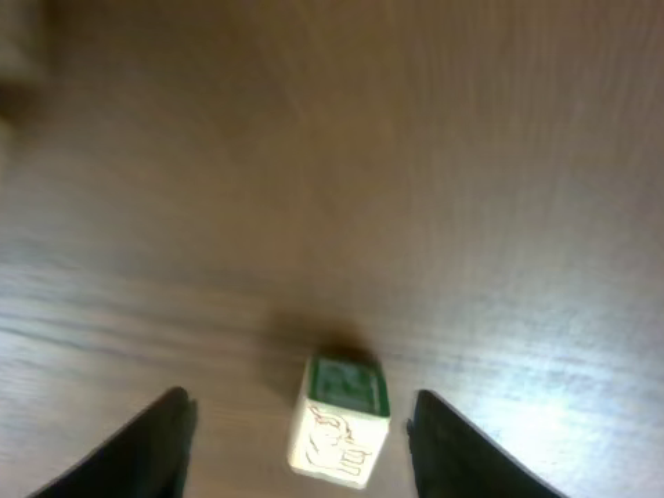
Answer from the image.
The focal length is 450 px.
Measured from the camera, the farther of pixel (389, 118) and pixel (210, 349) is pixel (210, 349).
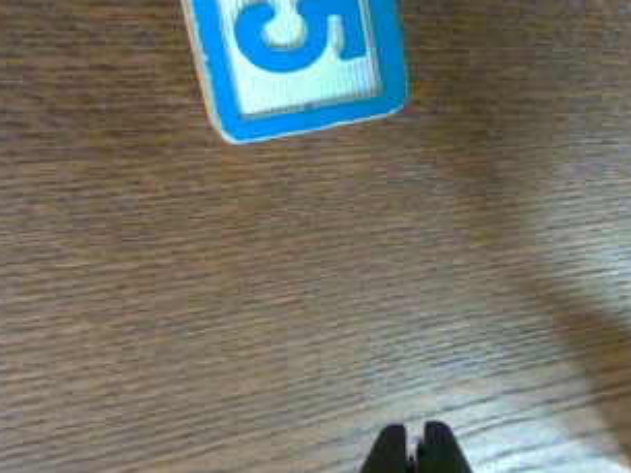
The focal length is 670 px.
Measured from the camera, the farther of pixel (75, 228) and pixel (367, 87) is pixel (75, 228).
